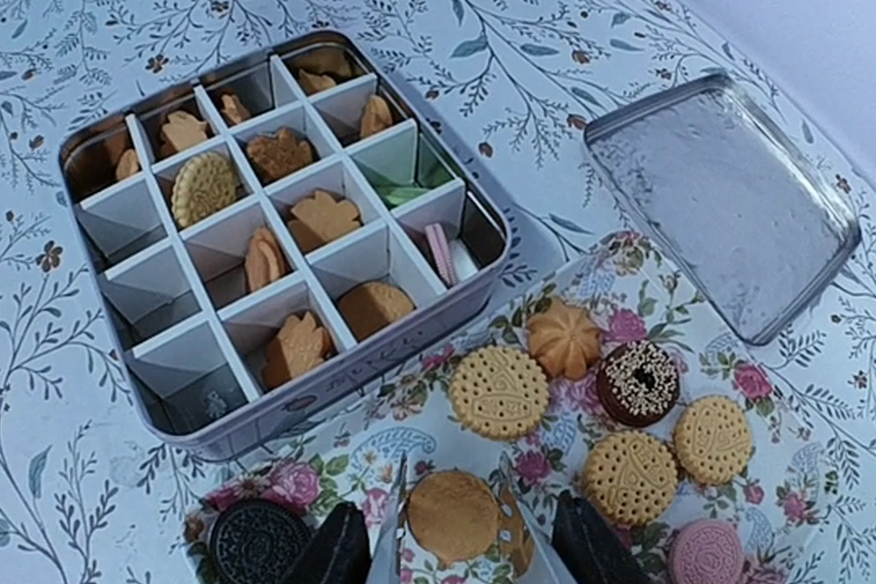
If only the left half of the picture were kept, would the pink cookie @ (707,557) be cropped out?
yes
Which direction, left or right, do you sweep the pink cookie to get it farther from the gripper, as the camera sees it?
right
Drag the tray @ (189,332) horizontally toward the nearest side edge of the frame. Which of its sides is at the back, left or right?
right
